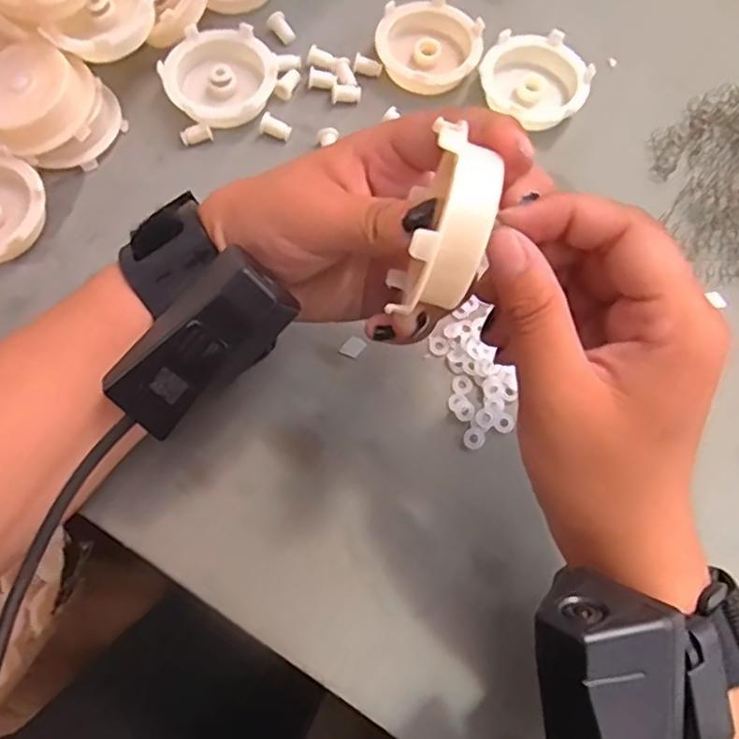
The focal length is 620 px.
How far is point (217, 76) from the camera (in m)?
0.330
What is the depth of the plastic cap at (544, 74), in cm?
34.7
